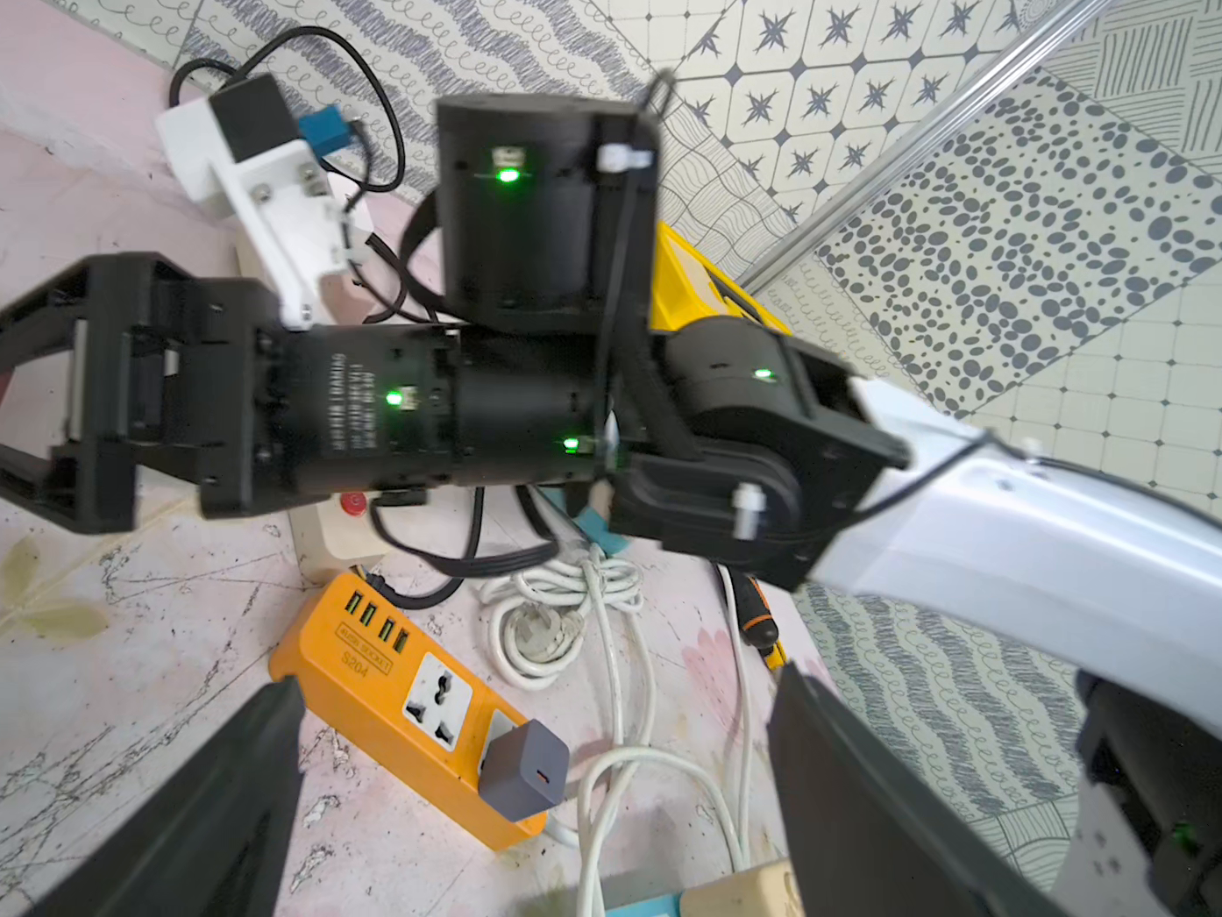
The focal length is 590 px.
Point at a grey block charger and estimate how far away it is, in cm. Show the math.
Position in the image: (524, 771)
Edge pixels: (478, 795), (569, 749)
Span in the image = sqrt((569 - 478)**2 + (795 - 749)**2) = 102 px
Real span ~ 4.8 cm
Distance = focal length * real span / span in the image = 590 * 4.8 / 102 = 27.8 cm
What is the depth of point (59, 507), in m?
0.147
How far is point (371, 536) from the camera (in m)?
0.335
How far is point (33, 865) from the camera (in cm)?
20.0
